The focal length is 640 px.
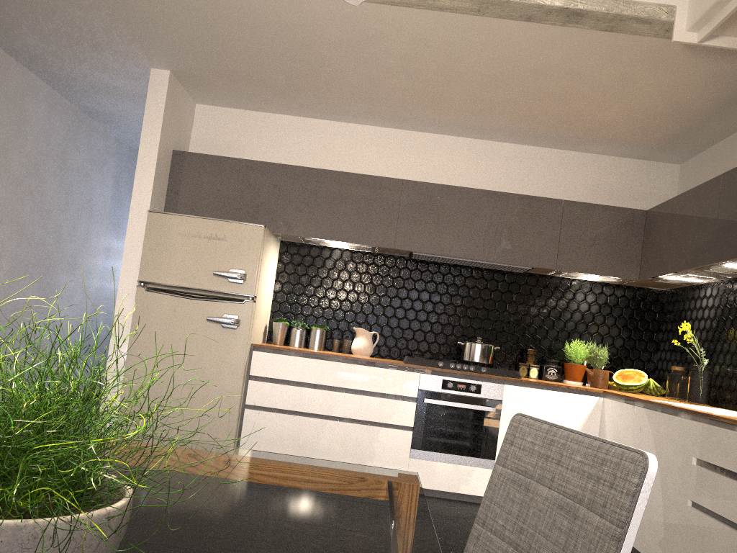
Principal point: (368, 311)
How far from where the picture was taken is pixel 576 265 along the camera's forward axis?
4697mm

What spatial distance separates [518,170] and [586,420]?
79.7 inches

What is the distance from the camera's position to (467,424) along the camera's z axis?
4.41 m

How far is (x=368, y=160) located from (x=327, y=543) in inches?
175

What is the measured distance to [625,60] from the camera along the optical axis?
11.5 ft

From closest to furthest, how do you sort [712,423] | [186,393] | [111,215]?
[712,423] → [186,393] → [111,215]

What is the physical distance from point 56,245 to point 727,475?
535 centimetres

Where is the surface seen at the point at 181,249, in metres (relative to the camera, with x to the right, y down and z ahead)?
(-1.29, -0.43, 4.38)

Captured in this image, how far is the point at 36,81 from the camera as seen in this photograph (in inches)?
198

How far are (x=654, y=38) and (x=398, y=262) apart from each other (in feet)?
7.90

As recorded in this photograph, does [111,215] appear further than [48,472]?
Yes

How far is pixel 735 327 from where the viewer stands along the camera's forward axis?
12.9 ft

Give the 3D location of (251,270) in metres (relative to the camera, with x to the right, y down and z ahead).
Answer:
(-0.80, -0.28, 4.38)

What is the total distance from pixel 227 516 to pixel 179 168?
4186 millimetres

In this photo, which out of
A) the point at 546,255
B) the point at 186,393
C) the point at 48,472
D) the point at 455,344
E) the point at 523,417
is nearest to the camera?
the point at 48,472

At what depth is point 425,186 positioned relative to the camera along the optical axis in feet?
15.6

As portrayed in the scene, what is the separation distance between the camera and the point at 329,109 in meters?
4.87

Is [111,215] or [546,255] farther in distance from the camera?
[111,215]

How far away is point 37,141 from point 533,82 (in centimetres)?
388

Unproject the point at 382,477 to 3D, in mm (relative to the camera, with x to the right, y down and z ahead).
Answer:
(32, 380, 1460)

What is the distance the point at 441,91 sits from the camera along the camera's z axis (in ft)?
14.0

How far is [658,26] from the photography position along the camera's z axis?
3106mm
